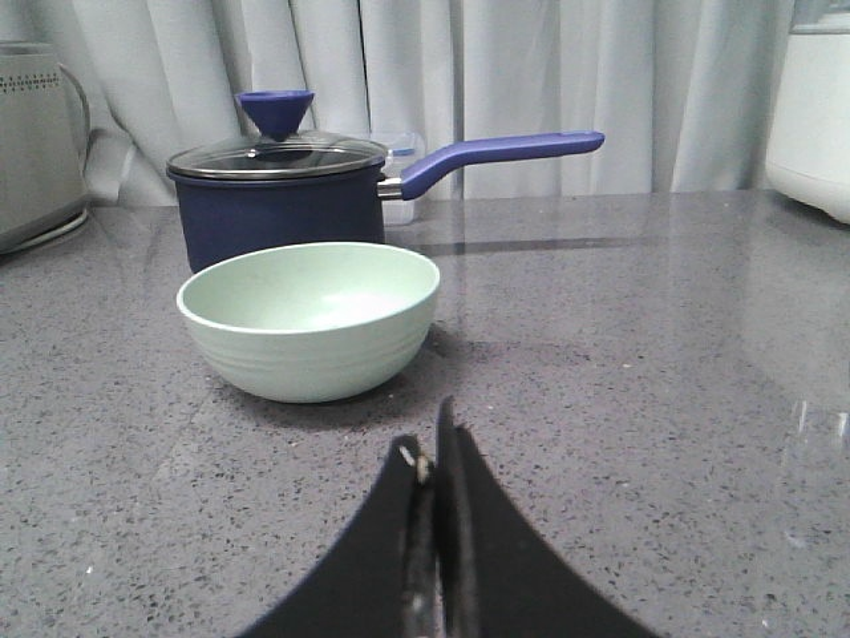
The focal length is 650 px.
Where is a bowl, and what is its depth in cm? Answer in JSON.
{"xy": [287, 293], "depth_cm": 39.7}
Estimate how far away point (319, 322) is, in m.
0.40
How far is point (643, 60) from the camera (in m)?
0.69
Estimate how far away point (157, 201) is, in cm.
81.5
